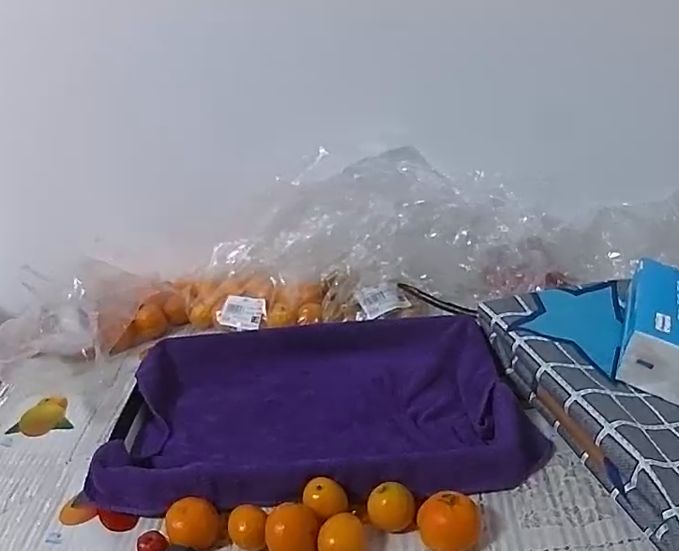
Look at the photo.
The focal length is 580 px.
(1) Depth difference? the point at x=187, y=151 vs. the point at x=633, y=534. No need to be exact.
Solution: About 376 millimeters
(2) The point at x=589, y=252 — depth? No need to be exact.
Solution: About 656 millimeters
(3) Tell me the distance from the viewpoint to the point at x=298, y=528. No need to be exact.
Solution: About 346 millimeters
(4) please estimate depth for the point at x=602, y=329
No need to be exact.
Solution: About 519 millimeters
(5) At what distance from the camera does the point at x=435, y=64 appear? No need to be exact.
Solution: About 649 millimeters
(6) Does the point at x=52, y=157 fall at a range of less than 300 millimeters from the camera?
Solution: No
